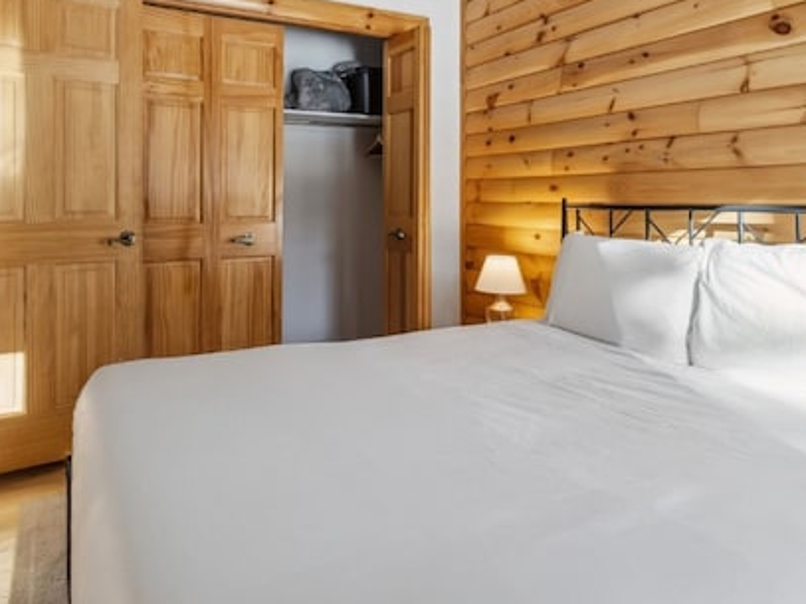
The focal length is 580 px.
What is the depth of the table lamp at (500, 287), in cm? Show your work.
Endpoints: (500, 253), (500, 320)
Physical size ~ 33.3 cm
Size in the image = 320 - 253 = 67 px
Distance from the camera = focal length * physical size / size in the image = 580 * 33.3 / 67 = 288.3 cm
